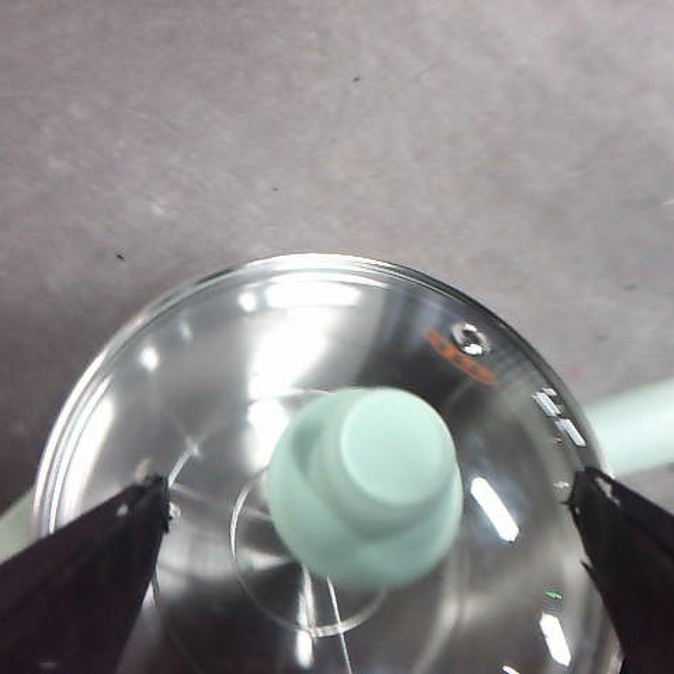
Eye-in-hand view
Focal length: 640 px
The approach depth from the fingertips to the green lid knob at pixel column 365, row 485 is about 1.0 cm.
